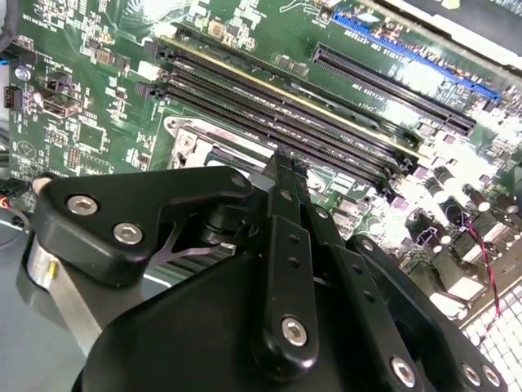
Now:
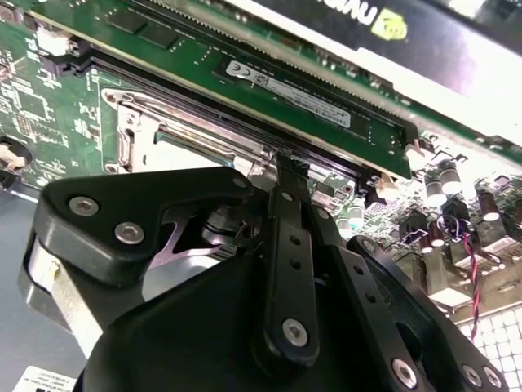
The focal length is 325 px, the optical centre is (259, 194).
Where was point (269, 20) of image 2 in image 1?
[387, 0]
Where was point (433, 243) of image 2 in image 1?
[442, 241]
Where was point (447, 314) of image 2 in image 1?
[463, 309]
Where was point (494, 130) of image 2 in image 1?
[508, 61]
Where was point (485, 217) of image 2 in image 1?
[480, 208]
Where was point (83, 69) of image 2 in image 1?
[162, 94]
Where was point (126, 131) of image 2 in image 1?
[178, 155]
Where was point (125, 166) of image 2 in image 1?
hidden
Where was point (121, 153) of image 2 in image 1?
hidden
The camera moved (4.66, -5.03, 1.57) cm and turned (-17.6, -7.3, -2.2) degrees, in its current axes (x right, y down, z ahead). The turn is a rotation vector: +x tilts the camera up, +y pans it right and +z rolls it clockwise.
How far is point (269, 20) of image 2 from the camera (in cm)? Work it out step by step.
In image 1: (387, 0)
Lens distortion: small
With the camera's turn undone = (387, 0) rotated by (17.6, 7.3, 2.2) degrees = (500, -189)
Shift in x = 500 − 269 = 231 px
Pixels from centre = 500 − 259 = 241 px
Depth = (focal length × move right − pixels from centre × move ahead) / shift = (325 × 4.66 − 241 × 1.57) / 231 = (1514.5 − 378.37) / 231 = 1136.13 / 231 = 4.9 cm
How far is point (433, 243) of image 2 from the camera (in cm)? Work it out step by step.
In image 1: (442, 241)
Lens distortion: small
With the camera's turn undone = (442, 241) rotated by (17.6, 7.3, 2.2) degrees = (501, 148)
Shift in y = 148 − 243 = -95 px
Pixels from centre = 148 − 194 = -46 px
Depth = (focal length × move down − pixels from centre × move ahead) / shift = (325 × (-5.03) − (-46) × 1.57) / (-95) = (-1634.75 − (-72.22)) / (-95) = -1562.53 / (-95) = 16.4 cm
